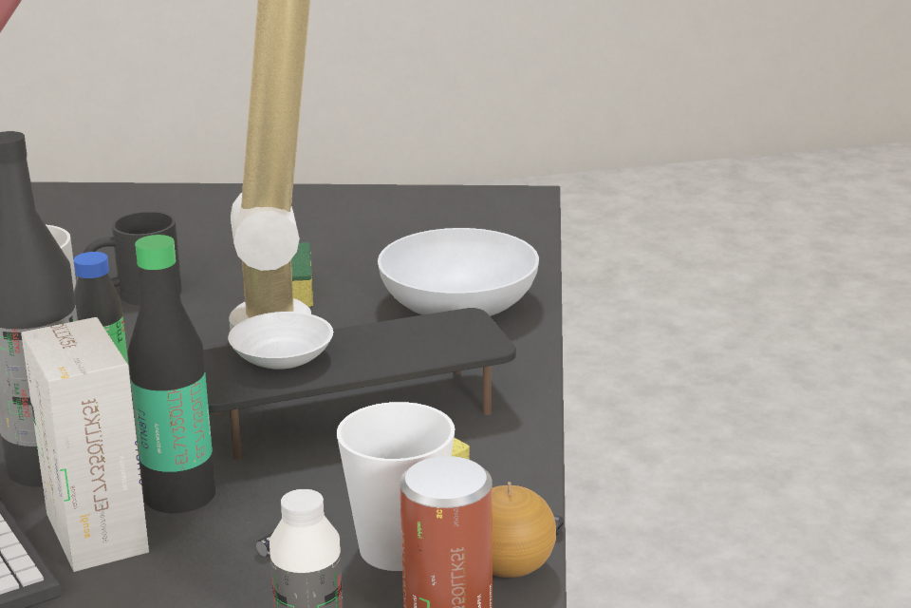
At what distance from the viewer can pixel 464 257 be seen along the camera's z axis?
174.8 centimetres

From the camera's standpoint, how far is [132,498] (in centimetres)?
126.3

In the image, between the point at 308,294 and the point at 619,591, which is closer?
the point at 308,294

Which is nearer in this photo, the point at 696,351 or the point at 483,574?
the point at 483,574

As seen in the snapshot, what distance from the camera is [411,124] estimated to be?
4018 millimetres

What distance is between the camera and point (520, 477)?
1.39m

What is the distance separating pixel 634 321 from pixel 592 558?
87.6 centimetres

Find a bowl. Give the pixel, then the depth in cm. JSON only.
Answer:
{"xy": [458, 270], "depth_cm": 174.4}

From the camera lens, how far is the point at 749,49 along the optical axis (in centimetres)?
413.6

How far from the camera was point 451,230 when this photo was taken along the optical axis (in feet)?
5.73

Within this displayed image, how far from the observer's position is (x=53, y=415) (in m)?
1.21

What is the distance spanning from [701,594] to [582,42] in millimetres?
1878

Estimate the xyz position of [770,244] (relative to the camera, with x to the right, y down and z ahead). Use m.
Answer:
(0.725, -0.137, 3.732)

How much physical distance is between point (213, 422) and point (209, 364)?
62 millimetres

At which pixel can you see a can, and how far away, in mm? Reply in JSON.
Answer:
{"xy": [446, 534], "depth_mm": 1137}

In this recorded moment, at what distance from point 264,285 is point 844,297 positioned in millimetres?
2154

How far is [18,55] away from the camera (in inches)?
146.98

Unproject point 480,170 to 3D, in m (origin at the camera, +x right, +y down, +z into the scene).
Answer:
(0.064, -0.338, 4.110)

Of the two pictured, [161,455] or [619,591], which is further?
[619,591]
